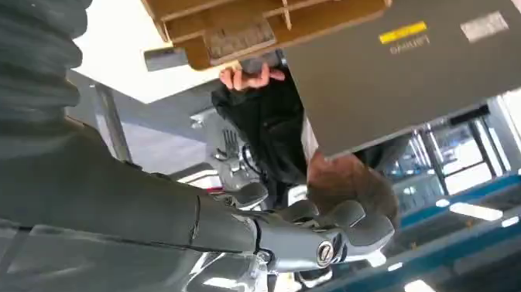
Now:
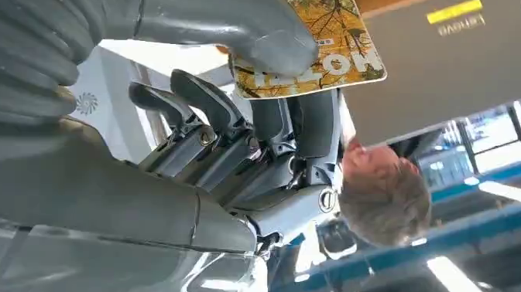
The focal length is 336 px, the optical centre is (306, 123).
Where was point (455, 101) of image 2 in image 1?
[406, 112]
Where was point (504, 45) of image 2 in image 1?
[447, 62]
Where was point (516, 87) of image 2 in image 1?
[459, 98]
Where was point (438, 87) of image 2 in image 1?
[391, 100]
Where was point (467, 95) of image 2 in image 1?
[416, 106]
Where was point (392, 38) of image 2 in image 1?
[348, 57]
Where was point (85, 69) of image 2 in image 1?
hidden
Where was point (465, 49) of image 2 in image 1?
[413, 65]
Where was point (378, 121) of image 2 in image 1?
[338, 132]
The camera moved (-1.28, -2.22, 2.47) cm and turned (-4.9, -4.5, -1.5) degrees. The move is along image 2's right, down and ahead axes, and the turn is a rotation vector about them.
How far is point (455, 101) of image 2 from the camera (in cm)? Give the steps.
Same point in image 1: (406, 112)
Lens distortion: small
Without the rotation = (406, 112) rotated by (4.9, 4.5, 1.5) degrees = (437, 85)
Disparity in x = 437 - 455 = -18 px
Pixels from centre = 437 - 306 = 131 px
Depth = (focal length * move right - pixels from centre * move ahead) / disparity = (336 * (-1.28) - 131 * 2.47) / (-18) = (-430.08 - 323.57) / (-18) = -753.65 / (-18) = 41.9 cm
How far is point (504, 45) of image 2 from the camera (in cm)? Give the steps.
Same point in image 1: (447, 62)
Lens distortion: small
Without the rotation = (447, 62) rotated by (4.9, 4.5, 1.5) degrees = (484, 33)
Disparity in x = 484 - 504 = -20 px
Pixels from centre = 484 - 306 = 178 px
Depth = (focal length * move right - pixels from centre * move ahead) / disparity = (336 * (-1.28) - 178 * 2.47) / (-20) = (-430.08 - 439.66) / (-20) = -869.74 / (-20) = 43.5 cm
